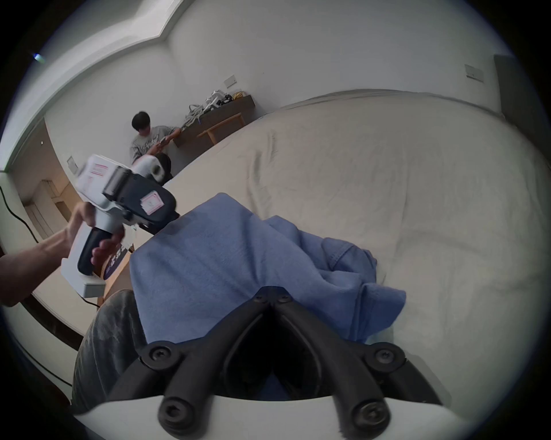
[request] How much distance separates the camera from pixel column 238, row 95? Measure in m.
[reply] 1.278 meters
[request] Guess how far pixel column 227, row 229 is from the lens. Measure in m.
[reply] 0.154 meters
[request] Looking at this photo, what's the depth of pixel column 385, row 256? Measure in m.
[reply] 0.108 meters
